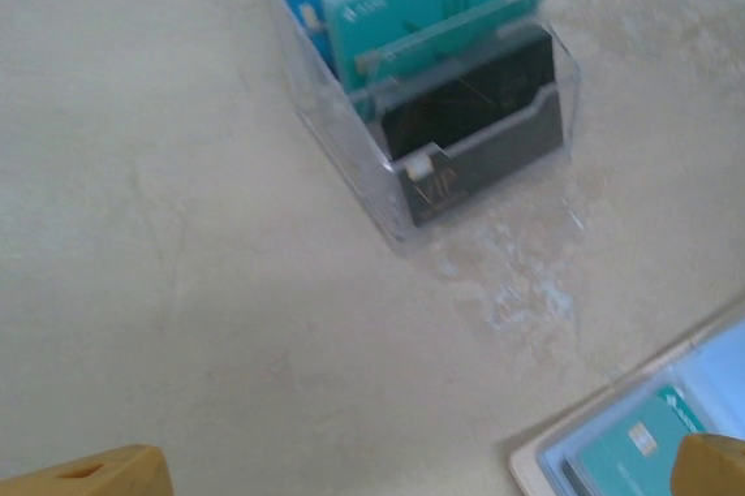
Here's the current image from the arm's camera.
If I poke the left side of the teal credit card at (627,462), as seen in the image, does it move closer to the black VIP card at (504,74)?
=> no
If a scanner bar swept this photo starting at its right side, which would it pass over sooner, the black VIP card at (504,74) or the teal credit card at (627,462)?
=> the teal credit card
